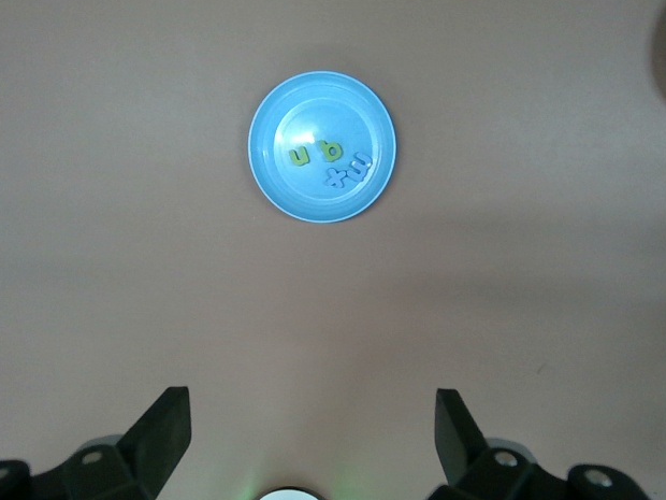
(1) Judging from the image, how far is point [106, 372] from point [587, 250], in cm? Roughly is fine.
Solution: 77 cm
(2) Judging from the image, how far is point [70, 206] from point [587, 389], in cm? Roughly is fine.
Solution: 84 cm
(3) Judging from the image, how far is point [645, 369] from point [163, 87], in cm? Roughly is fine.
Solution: 83 cm
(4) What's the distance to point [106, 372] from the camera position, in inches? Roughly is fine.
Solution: 26 in
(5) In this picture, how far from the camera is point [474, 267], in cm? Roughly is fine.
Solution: 61 cm
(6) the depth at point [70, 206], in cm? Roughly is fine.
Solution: 62 cm
